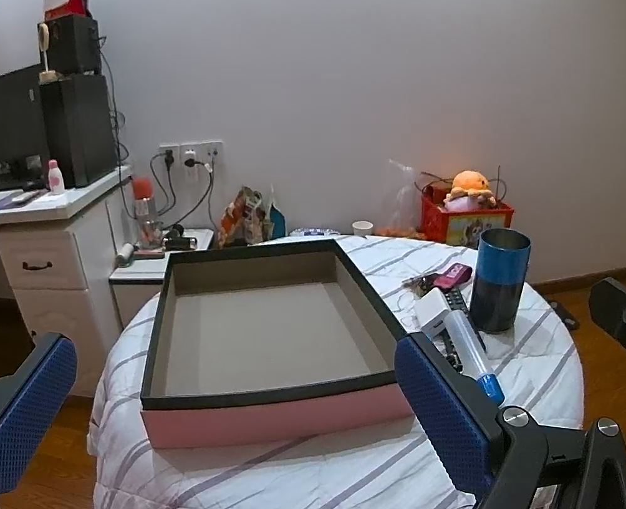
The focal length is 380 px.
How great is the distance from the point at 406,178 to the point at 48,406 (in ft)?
4.67

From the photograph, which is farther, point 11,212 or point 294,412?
point 11,212

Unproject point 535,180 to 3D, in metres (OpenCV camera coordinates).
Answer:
(1.008, -0.296, 1.486)

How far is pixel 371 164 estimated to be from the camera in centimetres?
139.2

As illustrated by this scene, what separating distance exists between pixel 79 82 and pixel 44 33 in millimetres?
207

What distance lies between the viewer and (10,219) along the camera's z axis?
82.1 centimetres

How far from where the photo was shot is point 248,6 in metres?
1.12

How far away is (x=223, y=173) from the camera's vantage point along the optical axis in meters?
1.36

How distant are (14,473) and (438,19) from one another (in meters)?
1.56

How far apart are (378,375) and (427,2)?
4.570ft

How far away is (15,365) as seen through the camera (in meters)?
1.18

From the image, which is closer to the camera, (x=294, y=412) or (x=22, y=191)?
(x=294, y=412)

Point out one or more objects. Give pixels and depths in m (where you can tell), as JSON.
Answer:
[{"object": "white block", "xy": [432, 310], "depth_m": 0.429}, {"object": "blue-and-black cup", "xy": [500, 279], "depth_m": 0.399}, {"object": "blue cap", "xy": [491, 388]}]

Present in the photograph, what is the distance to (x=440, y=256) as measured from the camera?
61.1 cm

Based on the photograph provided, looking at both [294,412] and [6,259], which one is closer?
[294,412]

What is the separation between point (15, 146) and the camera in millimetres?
1057

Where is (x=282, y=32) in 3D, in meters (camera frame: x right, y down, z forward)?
(-0.075, -0.762, 1.170)

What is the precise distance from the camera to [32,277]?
35.48 inches
